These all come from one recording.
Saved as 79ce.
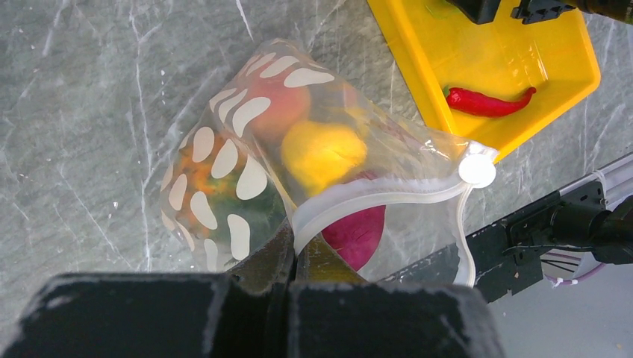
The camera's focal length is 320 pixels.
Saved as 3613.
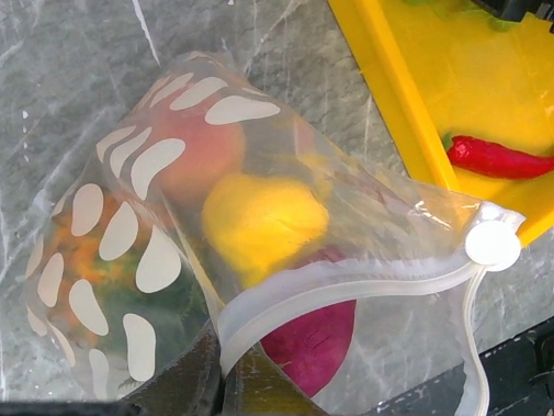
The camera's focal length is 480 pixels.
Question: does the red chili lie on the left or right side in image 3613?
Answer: right

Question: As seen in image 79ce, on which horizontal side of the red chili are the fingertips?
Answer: left

